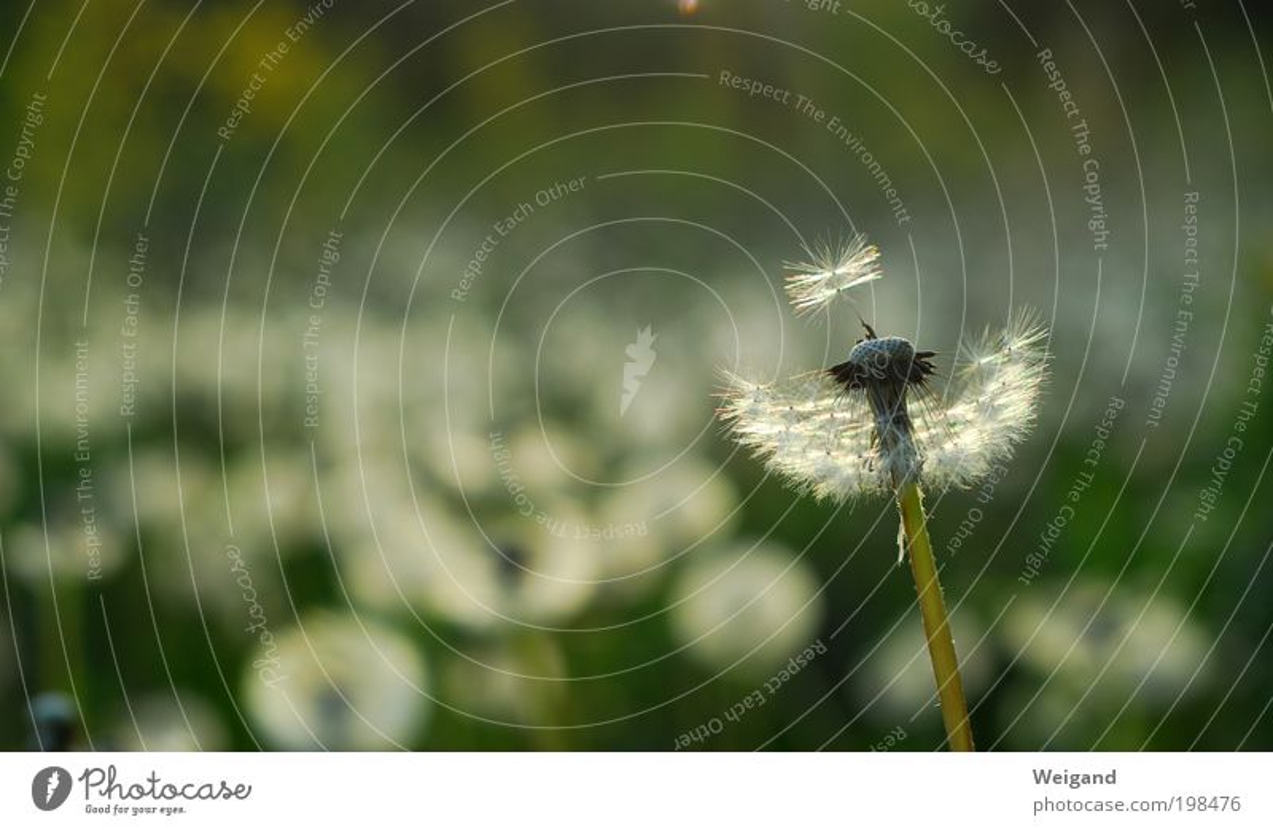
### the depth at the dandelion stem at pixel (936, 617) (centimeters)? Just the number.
27.0

